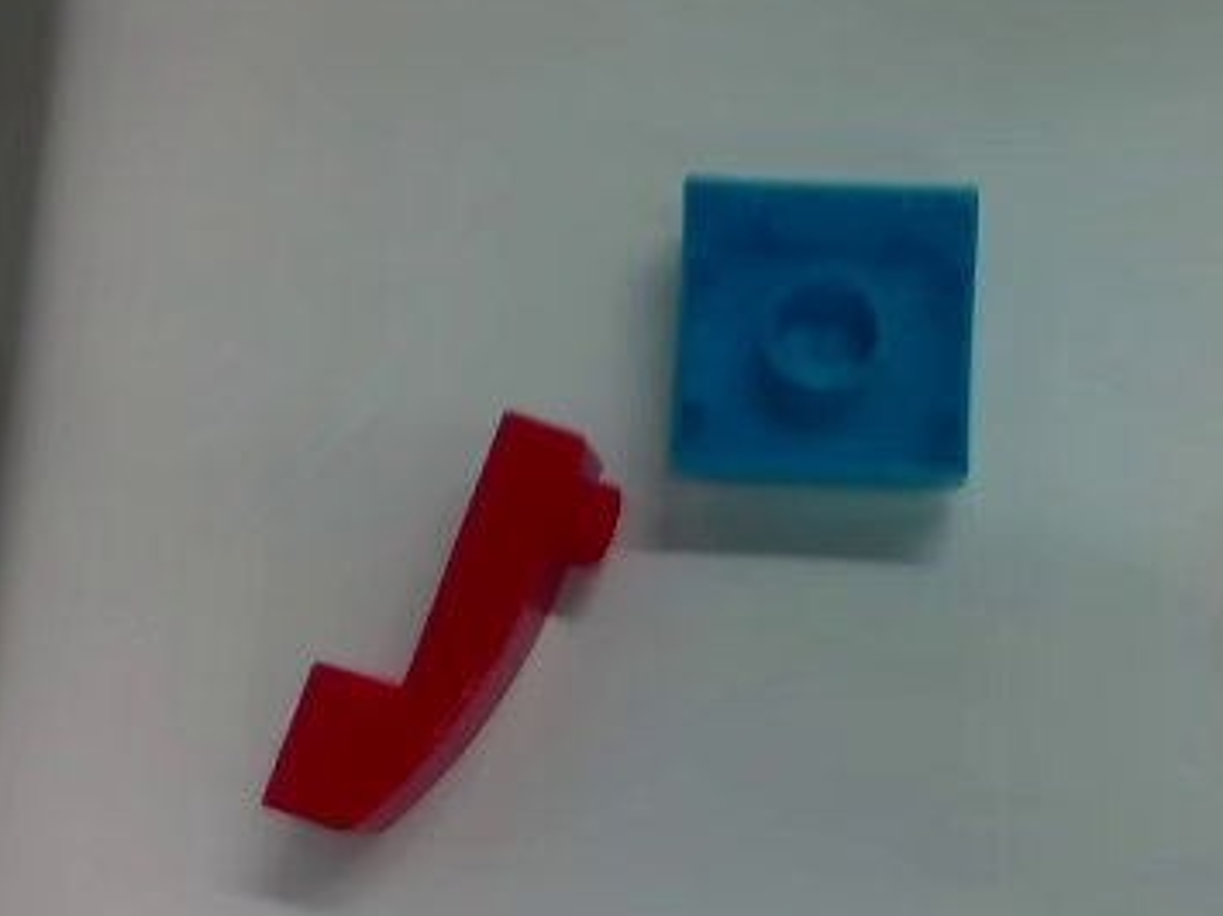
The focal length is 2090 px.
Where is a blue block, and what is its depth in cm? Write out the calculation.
Position in the image: (828, 297)
Edges: (819, 484), (830, 188)
Apparent size = √((830 − 819)² + (484 − 188)²) = 296 px
True size ≈ 3.2 cm
Distance = focal length × true size ÷ apparent size = 2090 × 3.2 ÷ 296 = 22.6 cm
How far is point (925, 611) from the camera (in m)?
0.226
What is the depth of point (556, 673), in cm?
22.7
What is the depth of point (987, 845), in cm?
22.2
